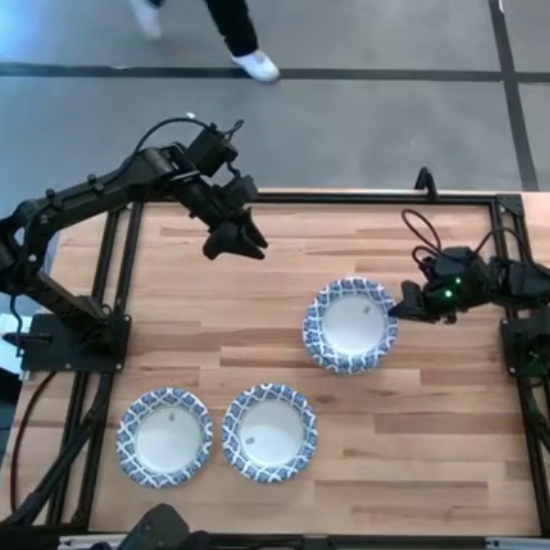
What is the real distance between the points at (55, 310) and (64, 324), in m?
0.154
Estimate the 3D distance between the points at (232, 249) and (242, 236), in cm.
3.4
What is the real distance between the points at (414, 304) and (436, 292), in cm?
7.3
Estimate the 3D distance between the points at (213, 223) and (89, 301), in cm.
29.4
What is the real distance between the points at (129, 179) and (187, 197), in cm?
11.0
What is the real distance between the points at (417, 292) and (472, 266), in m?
0.110
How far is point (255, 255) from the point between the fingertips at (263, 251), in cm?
2.8
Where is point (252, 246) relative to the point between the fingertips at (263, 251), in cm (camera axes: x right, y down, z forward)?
-1.5, -0.6, -3.9
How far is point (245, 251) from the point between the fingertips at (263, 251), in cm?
4.5
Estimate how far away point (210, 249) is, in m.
0.789
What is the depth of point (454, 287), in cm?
87.1
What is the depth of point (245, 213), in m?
0.890
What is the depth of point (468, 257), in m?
0.796
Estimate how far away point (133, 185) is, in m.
0.728
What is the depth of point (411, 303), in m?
0.845
